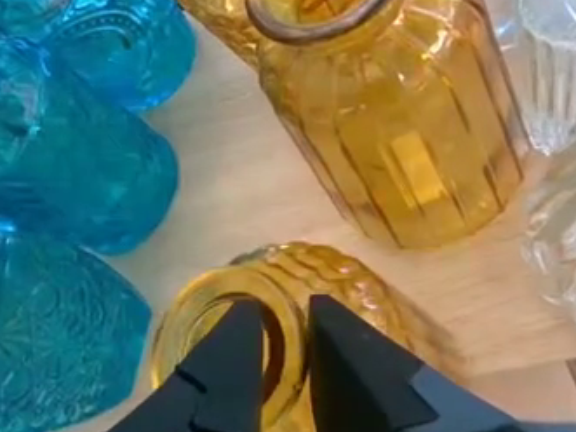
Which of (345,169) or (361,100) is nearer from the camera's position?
(361,100)

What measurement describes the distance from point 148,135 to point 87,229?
0.156 feet

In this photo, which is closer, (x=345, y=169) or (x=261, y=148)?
(x=345, y=169)

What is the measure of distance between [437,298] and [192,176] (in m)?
0.117

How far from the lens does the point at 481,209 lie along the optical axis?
182 mm

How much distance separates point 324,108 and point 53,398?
0.126 m

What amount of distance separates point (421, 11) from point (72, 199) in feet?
0.476

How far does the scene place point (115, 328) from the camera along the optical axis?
20.3 centimetres

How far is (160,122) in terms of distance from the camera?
270 millimetres

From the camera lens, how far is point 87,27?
0.701 feet

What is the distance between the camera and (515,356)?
0.597ft

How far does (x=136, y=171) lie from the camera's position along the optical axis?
0.753 feet

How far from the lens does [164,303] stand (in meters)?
0.237

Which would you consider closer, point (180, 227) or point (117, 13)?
point (117, 13)

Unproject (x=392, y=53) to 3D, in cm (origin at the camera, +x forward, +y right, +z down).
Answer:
(12.8, 2.2, -3.6)

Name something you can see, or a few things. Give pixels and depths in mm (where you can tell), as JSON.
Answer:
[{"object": "ribbed yellow vase", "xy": [385, 87], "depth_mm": 131}, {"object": "knobbly yellow vase", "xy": [340, 303]}]

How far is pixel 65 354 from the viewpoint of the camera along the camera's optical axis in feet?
0.582

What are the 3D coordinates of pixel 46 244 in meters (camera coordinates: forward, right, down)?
(0.169, -0.075, 0.009)
